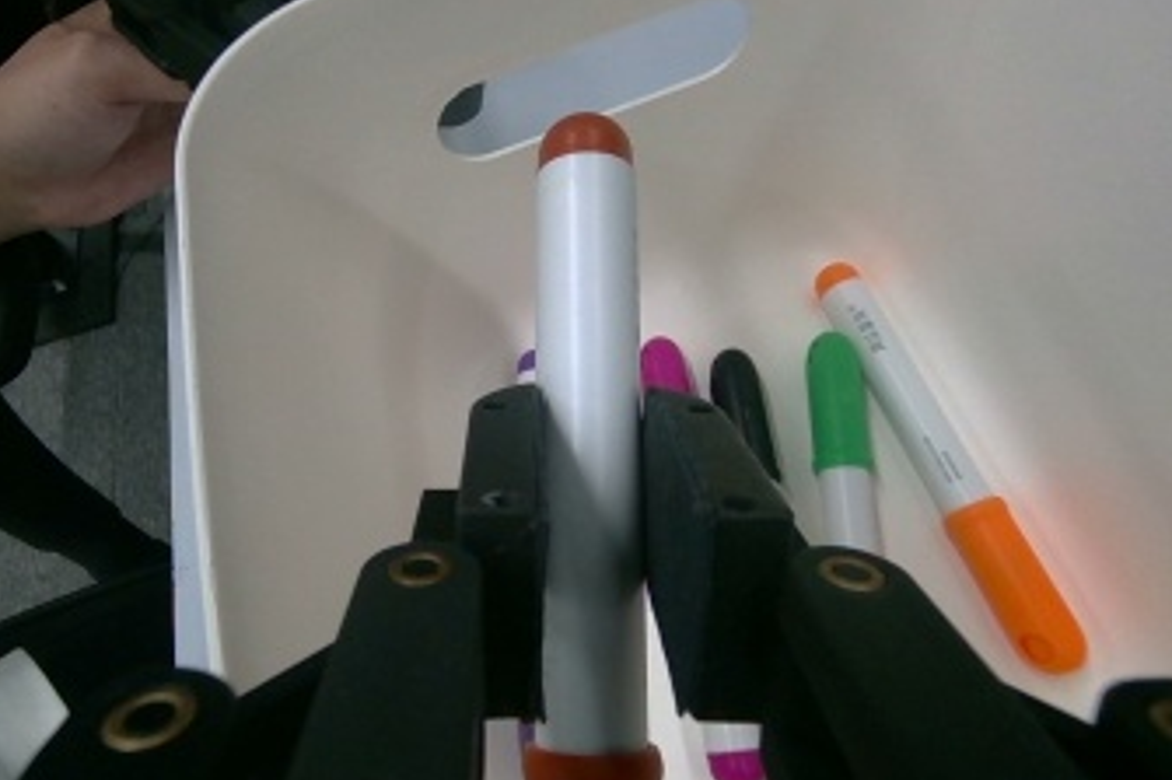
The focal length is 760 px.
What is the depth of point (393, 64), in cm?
17.4
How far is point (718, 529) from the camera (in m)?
0.074
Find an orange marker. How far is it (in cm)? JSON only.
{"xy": [949, 480], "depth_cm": 21.2}
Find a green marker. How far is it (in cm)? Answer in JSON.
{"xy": [837, 431], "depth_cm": 22.1}
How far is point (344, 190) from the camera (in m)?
0.194
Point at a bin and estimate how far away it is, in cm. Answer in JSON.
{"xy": [299, 288], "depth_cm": 17.4}
